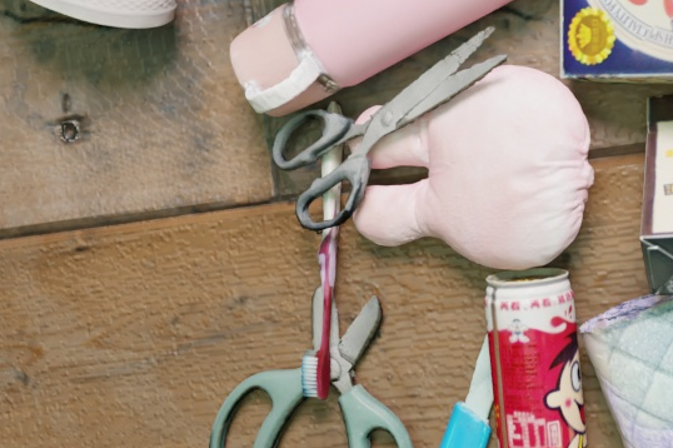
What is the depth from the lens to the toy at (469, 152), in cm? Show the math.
Opposite edges: (370, 165), (591, 165)
Actual size across the line of sight: about 13.2 cm
Size in pixels = 591 - 370 = 221 px
Focal length: about 1150 px
Distance from the camera = focal length * actual size / size in pixels = 1150 * 13.2 / 221 = 68.7 cm
